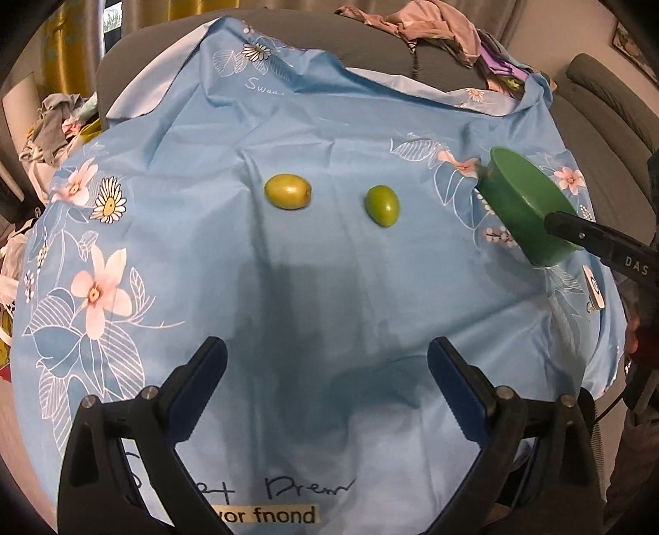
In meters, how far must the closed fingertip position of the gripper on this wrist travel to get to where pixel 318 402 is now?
0.057

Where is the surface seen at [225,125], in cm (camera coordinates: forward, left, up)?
(31.1, 15.7, 21.6)

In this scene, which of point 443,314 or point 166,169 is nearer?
point 443,314

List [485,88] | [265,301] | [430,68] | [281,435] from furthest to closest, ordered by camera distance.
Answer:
[485,88]
[430,68]
[265,301]
[281,435]

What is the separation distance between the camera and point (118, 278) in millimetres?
165

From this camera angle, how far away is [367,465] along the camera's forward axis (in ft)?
0.385

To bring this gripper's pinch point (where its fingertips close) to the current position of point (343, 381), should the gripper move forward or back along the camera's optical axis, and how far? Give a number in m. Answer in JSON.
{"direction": "forward", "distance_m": 0.032}

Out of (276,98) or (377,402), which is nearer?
(377,402)

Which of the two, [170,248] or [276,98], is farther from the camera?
[276,98]

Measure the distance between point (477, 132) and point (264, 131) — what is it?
480 mm

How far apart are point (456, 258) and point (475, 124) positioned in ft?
1.467

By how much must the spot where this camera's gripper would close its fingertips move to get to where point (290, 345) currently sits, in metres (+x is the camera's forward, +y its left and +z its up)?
(0.042, 0.028, -0.019)

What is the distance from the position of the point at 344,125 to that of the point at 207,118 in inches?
8.65

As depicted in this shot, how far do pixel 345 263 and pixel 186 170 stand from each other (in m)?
0.196

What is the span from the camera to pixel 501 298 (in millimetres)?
221

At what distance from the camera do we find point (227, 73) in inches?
13.54

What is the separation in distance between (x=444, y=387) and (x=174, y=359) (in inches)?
6.74

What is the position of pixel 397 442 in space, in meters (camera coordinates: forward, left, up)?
(0.126, -0.042, -0.107)

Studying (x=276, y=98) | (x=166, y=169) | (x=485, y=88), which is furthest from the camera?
(x=485, y=88)

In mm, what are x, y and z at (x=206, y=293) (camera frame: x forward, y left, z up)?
(179, 96, -19)

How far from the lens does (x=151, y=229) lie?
0.647 ft

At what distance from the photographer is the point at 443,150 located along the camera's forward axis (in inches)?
12.62

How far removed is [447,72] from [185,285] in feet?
2.485

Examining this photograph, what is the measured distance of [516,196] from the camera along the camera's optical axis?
0.750 feet

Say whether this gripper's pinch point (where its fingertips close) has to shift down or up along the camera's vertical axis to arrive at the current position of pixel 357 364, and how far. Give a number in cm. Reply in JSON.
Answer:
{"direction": "down", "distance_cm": 3.4}

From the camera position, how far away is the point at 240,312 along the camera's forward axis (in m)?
0.175

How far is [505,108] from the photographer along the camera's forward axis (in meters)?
0.486
